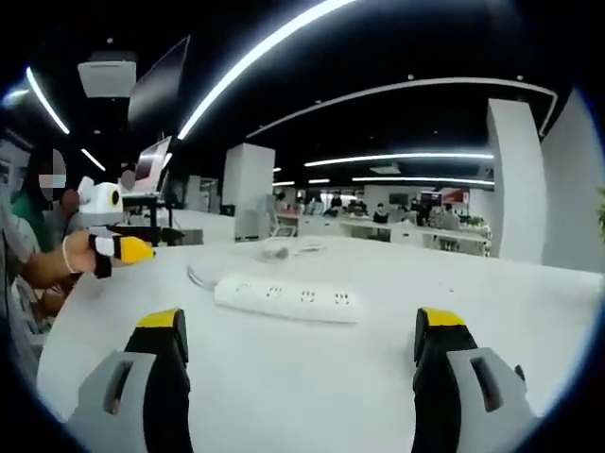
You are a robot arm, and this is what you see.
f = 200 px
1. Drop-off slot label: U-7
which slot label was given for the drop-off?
U-7
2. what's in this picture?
A wide-angle view of an open office from behind two gripper fingers, with a white table in front, a power strip lying on it, and someone's hand at the left.
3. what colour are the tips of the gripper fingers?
yellow
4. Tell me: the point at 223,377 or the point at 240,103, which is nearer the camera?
the point at 223,377
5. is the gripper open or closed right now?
It's open.
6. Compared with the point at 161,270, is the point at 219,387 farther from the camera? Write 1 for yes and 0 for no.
0
